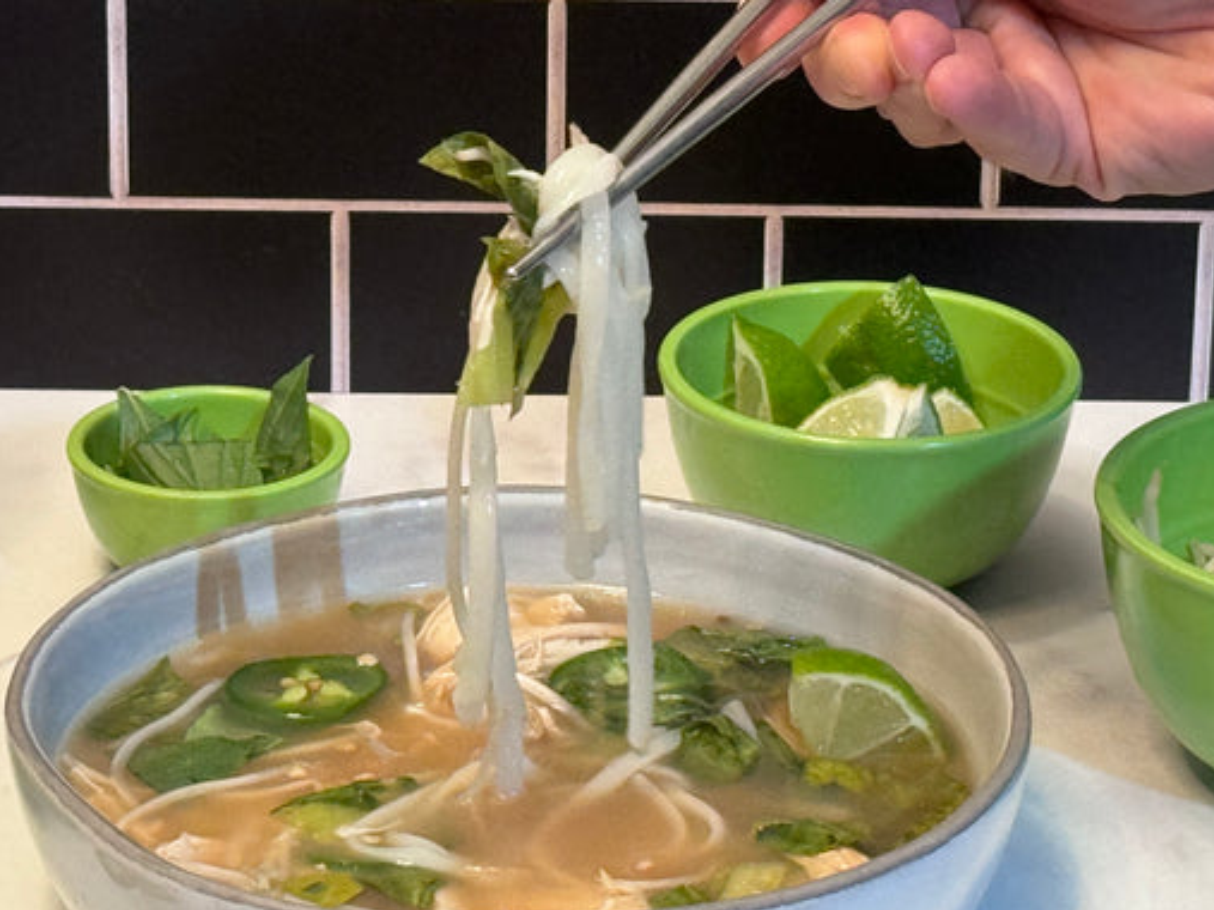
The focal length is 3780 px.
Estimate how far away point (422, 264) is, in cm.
116.7
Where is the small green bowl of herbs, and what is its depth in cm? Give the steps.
Pixel: (202, 460)
Opposite edges: (75, 484), (346, 434)
Apparent span = sqrt((346 - 75)^2 + (484 - 434)^2) = 276 px
Actual span ≈ 7.1 cm
Distance from the camera = focal length * actual span / apparent span = 3780 * 7.1 / 276 = 97.2 cm
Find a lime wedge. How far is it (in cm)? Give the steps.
Pixel: (856, 705)
Opposite edges: (791, 683), (939, 733)
Apparent span = sqrt((939 - 791)^2 + (733 - 683)^2) = 156 px
Actual span ≈ 3.6 cm
Distance from the camera = focal length * actual span / apparent span = 3780 * 3.6 / 156 = 87.2 cm
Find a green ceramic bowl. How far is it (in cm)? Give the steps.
Pixel: (879, 472)
Opposite edges: (669, 415), (1057, 453)
Apparent span = sqrt((1057 - 669)^2 + (453 - 415)^2) = 390 px
Actual span ≈ 9.9 cm
Distance from the camera = focal length * actual span / apparent span = 3780 * 9.9 / 390 = 96.0 cm
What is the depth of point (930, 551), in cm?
96.1
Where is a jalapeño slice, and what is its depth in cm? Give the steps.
Pixel: (305, 688)
Opposite edges: (228, 698), (386, 678)
Apparent span = sqrt((386 - 228)^2 + (698 - 678)^2) = 159 px
Actual span ≈ 3.7 cm
Distance from the camera = focal length * actual span / apparent span = 3780 * 3.7 / 159 = 88.0 cm
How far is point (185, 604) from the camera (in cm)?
88.8
